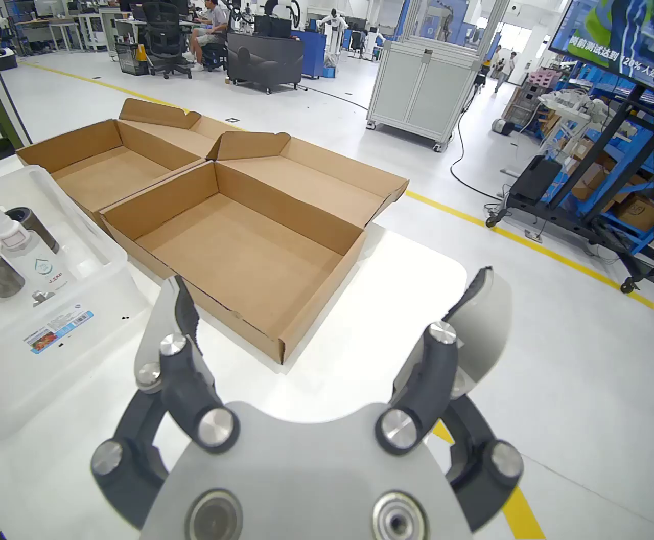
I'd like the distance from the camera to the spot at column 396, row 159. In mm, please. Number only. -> 2103
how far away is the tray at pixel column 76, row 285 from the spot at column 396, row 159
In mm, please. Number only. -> 2256
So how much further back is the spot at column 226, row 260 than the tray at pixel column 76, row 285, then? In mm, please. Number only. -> 155
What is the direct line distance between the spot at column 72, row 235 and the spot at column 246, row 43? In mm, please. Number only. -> 3375
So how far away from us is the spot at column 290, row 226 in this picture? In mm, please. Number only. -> 447
